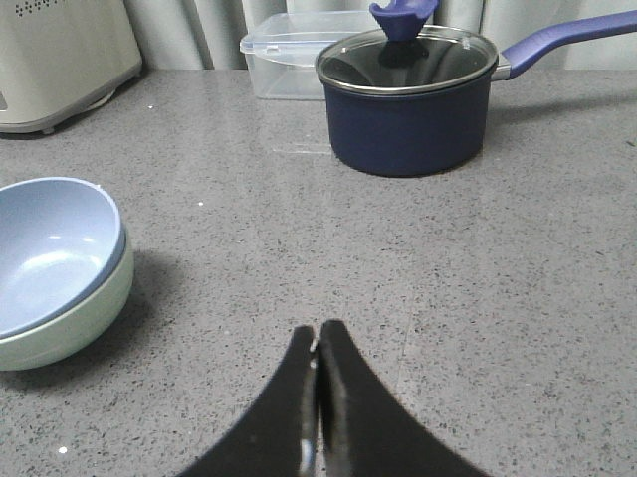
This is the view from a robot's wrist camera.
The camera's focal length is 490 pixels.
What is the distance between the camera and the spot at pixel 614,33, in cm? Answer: About 44.0 centimeters.
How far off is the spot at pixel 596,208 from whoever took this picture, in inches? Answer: About 15.5 inches from the camera.
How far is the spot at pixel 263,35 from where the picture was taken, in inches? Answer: Roughly 24.2 inches.
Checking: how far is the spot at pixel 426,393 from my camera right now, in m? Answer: 0.283 meters from the camera.
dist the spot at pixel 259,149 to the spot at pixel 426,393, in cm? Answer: Roughly 33.9 centimeters.
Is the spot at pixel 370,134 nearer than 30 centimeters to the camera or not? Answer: No.
